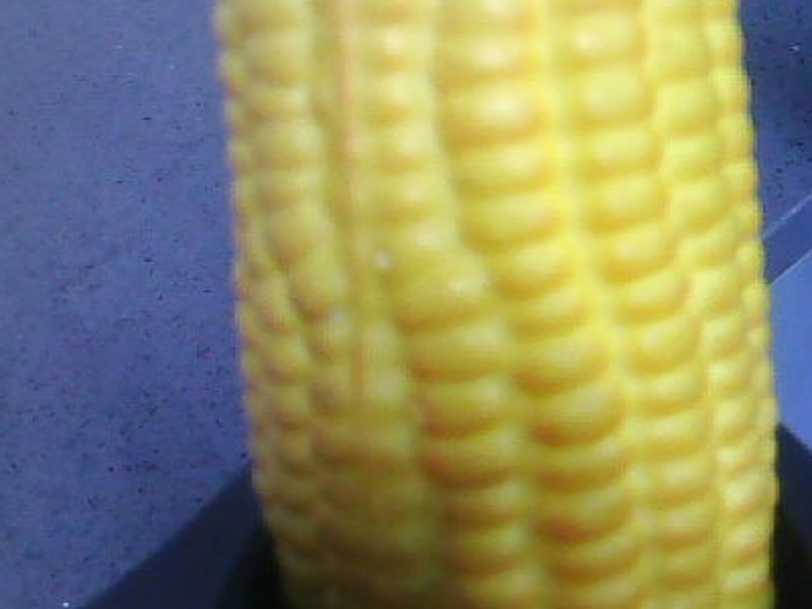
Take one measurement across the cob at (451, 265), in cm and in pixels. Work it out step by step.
Actual size ≈ 4.7 cm
Edges: (235, 281), (758, 244)
Apparent size = √((758 - 235)² + (281 - 244)²) = 524 px
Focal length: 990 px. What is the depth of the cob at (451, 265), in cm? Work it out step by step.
Distance = focal length · actual size / apparent size = 990 · 4.7 / 524 = 8.9 cm
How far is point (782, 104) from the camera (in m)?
0.524
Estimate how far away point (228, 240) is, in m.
0.474
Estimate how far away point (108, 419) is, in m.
0.417
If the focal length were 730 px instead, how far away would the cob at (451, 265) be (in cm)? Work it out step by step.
Distance = focal length · actual size / apparent size = 730 · 4.7 / 524 = 6.5 cm
